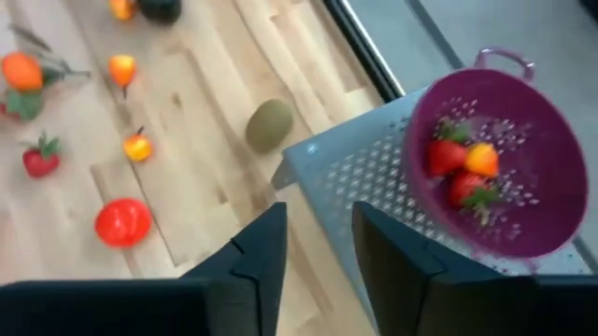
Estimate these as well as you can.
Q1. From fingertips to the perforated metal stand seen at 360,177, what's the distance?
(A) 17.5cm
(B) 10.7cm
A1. A

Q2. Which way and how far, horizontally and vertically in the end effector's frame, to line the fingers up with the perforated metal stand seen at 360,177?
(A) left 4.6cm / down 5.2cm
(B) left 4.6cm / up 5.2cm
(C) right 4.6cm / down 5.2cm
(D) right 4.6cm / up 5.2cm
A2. C

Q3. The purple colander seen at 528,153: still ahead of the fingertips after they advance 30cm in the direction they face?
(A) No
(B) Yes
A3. A

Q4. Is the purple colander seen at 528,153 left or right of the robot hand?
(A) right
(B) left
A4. A

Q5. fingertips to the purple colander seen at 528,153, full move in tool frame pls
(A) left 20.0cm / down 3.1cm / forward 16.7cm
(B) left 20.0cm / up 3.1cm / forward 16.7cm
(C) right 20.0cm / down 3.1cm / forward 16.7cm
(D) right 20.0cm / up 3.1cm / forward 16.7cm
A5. C

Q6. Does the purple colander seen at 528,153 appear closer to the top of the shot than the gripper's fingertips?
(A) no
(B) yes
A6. B

